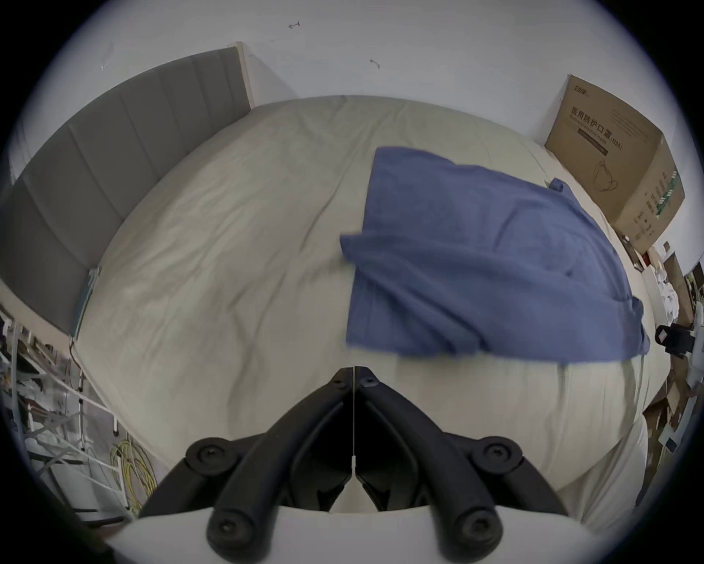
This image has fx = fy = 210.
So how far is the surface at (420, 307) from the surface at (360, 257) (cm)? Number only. 8
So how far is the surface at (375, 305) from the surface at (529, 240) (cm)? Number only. 26
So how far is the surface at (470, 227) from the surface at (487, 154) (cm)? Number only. 33
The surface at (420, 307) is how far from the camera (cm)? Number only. 18
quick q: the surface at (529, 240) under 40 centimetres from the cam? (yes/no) yes
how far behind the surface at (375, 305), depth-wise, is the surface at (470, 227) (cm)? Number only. 5
